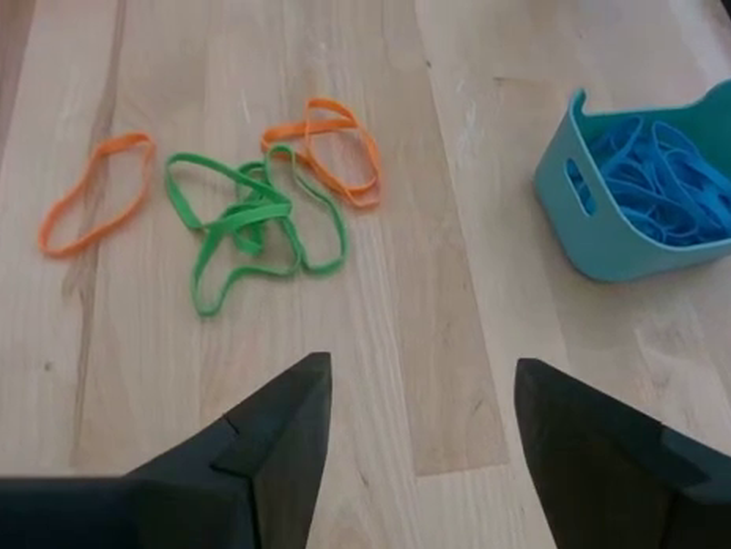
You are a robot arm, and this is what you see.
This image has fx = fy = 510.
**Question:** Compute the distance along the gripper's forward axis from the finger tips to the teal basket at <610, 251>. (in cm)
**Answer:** about 15.5 centimeters

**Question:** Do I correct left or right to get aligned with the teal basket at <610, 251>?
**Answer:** right

